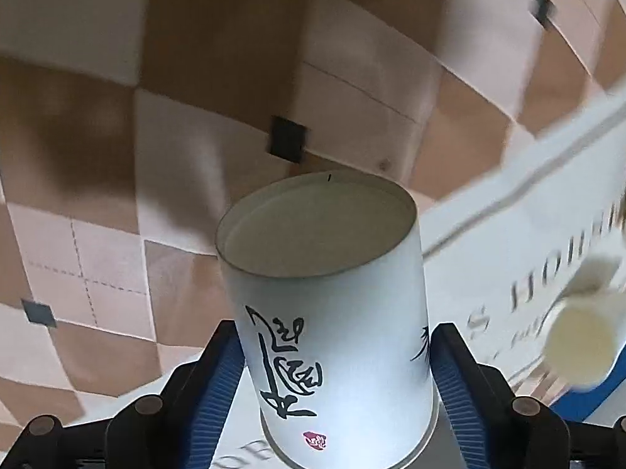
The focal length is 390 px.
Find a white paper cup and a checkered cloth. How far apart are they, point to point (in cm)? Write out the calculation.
White paper cup: pixel (320, 255), depth ≈ 8.2 cm
Checkered cloth: pixel (166, 11), depth ≈ 8.1 cm
Difference in the image plane ≈ 7.4 cm
Depth difference = 8.2 − 8.1 = 0.1 cm
Distance = √(difference in the image plane² + depth difference²) = √(7.4² + 0.1²) = 7.4 cm
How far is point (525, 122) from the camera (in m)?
0.145
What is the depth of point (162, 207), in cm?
11.2
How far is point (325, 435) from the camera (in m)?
0.095
